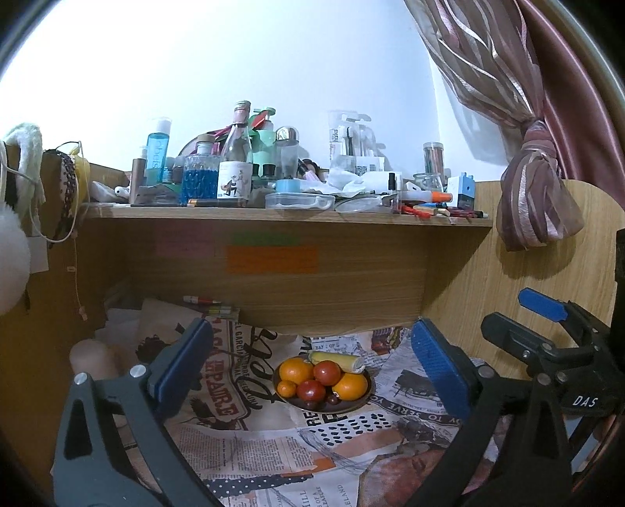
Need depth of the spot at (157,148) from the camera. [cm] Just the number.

34

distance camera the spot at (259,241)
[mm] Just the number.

519

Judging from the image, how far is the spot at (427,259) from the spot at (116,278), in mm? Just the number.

783

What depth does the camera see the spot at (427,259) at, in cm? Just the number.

62

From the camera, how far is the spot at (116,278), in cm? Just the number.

39

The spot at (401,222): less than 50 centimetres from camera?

Yes.

